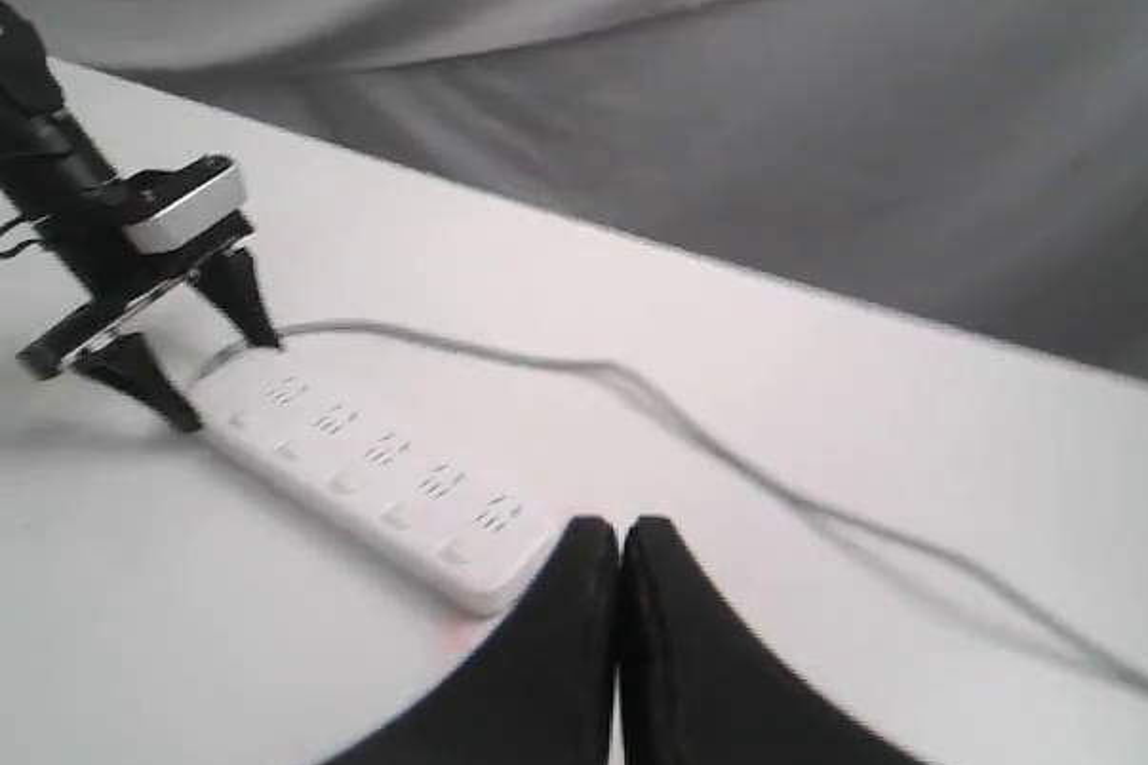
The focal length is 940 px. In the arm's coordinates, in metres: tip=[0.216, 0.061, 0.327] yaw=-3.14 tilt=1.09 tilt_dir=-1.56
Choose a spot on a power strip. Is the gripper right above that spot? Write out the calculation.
Power strip: pixel (459, 528)
Where the gripper would land: below the image
Gap right in the image: about -0.080 m
Gap up in the image: about 0.229 m
Image right, in the arm's axes = (cos(yaw), sin(yaw)) = (cos(-3.14), sin(-3.14)) = (-1.000, -0.002)
Image up, in the arm's axes = (-sin(yaw), cos(yaw)) = (0.002, -1.000)
Move = gap right * image right + gap up * image up = -0.080 * (-1.000, -0.002) + 0.229 * (0.002, -1.000) = (0.080, -0.229) m
Goal = tip + move = (0.216, 0.061) + (0.080, -0.229) = (0.296, -0.168) m
Length of the move = sqrt(0.080^2 + (-0.229)^2) = 0.243 m
Lined up (within 0.02 m)? 0.243 >= 0.02, so no
